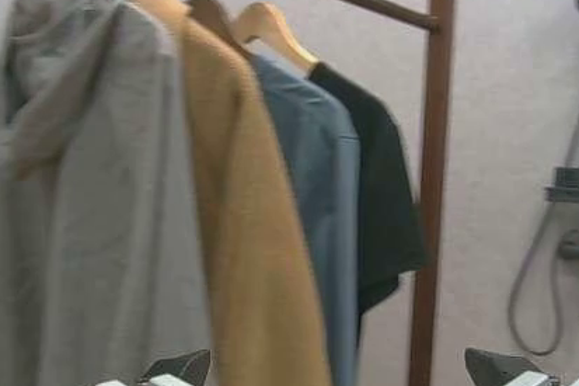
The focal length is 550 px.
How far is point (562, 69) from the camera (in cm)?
165.4
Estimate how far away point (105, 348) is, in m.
0.48
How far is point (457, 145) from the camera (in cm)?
181.4
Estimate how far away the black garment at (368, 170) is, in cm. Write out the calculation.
Actual size: about 24.9 cm
Opposite edges: (349, 81), (394, 291)
Size in pixels = sqrt((394 - 349)^2 + (291 - 81)^2) = 215 px
Distance from the camera = focal length * actual size / size in pixels = 550 * 24.9 / 215 = 63.7 cm
